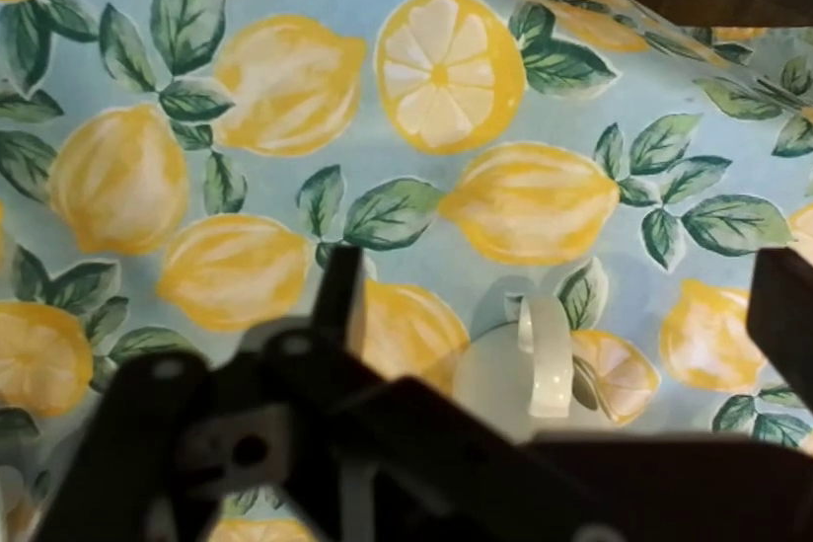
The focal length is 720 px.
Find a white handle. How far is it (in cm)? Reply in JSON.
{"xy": [544, 321], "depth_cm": 33.3}
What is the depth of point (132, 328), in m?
0.409
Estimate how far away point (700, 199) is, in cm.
37.2
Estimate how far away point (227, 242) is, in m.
0.390
